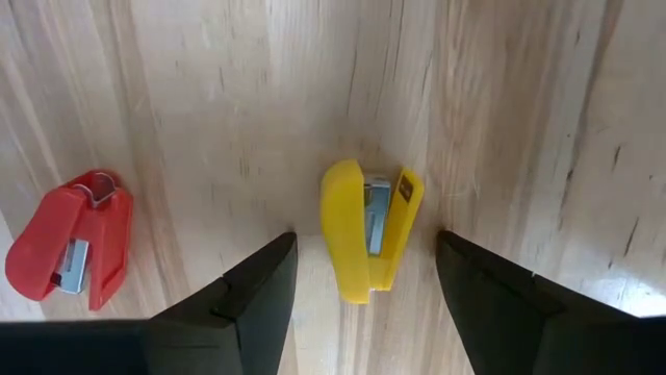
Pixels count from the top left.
Assuming the lens faces south, is the small red stapler at 73,241 west or east of the small yellow stapler at 366,225?
A: east B: west
A
To list the small red stapler at 73,241 ahead of the small yellow stapler at 366,225 when naming things across the image from one edge to the other, which edge, left or right, do you begin at?
A: left B: right
A
